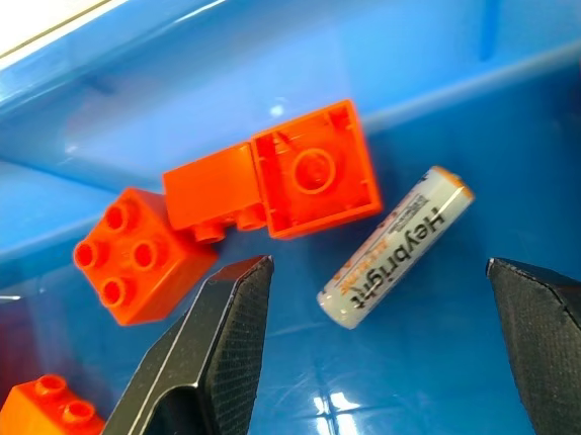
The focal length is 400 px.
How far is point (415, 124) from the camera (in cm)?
12.1
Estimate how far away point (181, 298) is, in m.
0.143
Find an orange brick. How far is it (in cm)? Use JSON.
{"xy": [315, 168], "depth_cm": 11.1}
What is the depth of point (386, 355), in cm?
12.4
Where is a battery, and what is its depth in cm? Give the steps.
Pixel: (396, 247)
Endpoints: (331, 317), (458, 177)
Size in the image = √((458 − 331)² + (317 − 177)²) = 189 px
True size ≈ 5.2 cm
Depth = focal length × true size / size in the image = 400 × 5.2 / 189 = 11.0 cm
